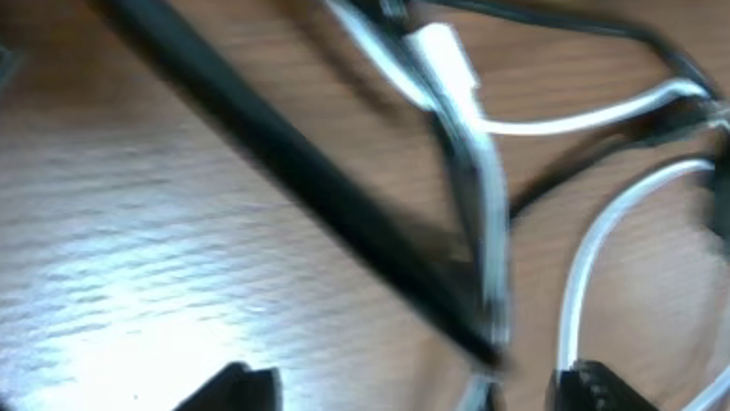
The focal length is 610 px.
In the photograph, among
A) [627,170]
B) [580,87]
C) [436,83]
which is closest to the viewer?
[436,83]

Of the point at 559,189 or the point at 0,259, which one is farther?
the point at 559,189

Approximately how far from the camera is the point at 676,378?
0.272 meters

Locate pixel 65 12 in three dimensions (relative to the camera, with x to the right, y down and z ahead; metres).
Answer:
(-0.057, -0.037, 0.121)

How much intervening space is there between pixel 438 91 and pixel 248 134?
0.053m

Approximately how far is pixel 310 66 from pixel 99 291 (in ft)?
0.227

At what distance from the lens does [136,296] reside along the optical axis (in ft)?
0.476

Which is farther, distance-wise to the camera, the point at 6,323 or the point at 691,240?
the point at 691,240

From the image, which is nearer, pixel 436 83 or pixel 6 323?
pixel 6 323

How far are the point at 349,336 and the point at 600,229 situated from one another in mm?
100

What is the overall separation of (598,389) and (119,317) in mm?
108

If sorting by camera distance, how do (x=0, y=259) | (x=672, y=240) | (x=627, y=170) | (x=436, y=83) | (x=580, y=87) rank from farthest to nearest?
(x=672, y=240), (x=627, y=170), (x=580, y=87), (x=436, y=83), (x=0, y=259)

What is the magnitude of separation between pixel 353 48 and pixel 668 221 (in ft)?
0.509

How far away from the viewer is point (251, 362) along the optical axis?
0.541 feet

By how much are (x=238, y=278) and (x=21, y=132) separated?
0.057m

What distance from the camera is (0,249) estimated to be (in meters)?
0.129

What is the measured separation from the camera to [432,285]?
0.610 feet

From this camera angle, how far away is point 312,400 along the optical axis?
0.583 ft

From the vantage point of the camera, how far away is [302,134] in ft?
0.496

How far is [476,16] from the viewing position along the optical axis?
0.536ft

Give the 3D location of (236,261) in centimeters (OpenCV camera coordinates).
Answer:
(-3.1, 1.3, 15.4)

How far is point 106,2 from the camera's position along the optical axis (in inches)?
4.86

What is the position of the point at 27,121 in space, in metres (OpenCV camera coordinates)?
(-0.065, -0.017, 0.124)
